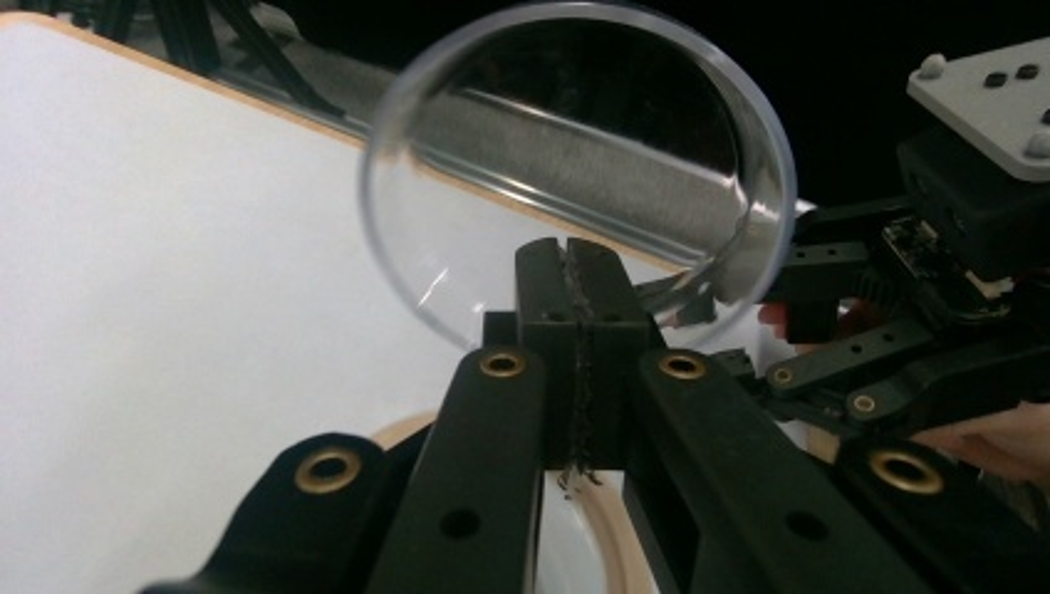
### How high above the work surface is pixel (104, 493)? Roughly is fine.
approx. 0 cm

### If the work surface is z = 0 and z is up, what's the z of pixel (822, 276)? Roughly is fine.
approx. 9 cm

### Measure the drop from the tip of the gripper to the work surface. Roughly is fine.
approx. 13 cm

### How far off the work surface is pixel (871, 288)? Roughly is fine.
approx. 10 cm

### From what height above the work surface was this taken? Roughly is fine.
approx. 22 cm

